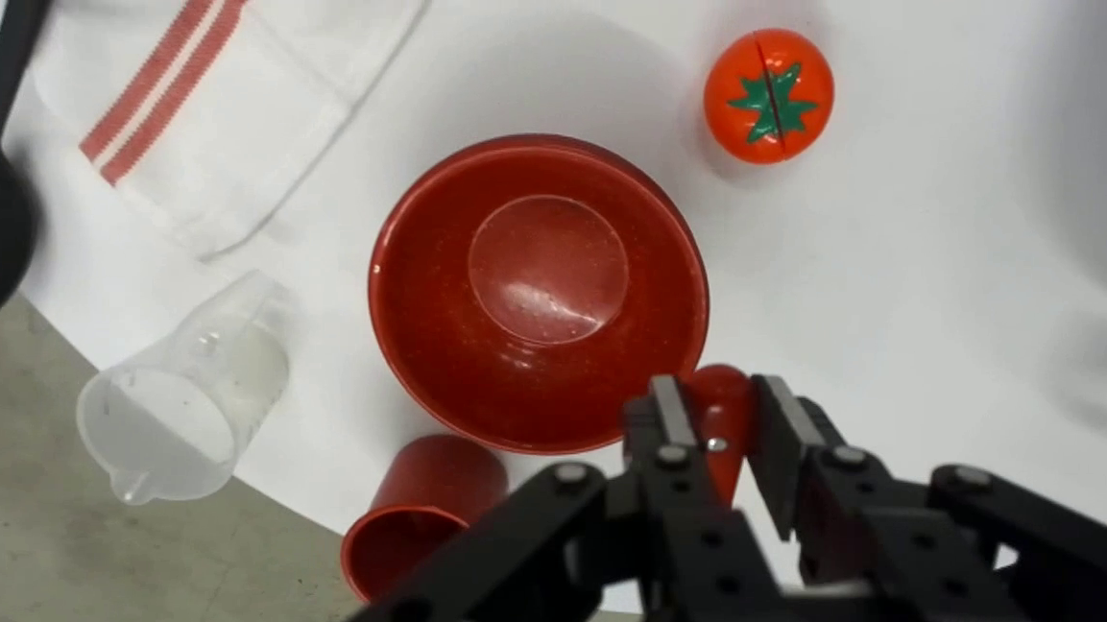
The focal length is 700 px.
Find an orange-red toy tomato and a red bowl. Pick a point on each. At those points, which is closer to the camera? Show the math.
Orange-red toy tomato: pixel (771, 75), depth ≈ 31.0 cm
Red bowl: pixel (541, 291), depth ≈ 40.1 cm
Depths: 31.0 < 40.1
Closer to the camera: orange-red toy tomato
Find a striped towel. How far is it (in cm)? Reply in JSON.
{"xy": [204, 89], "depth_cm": 36.9}
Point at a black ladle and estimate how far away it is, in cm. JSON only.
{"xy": [3, 200], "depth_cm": 39.1}
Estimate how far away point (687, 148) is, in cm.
37.1
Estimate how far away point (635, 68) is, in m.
0.354
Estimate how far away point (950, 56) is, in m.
0.343
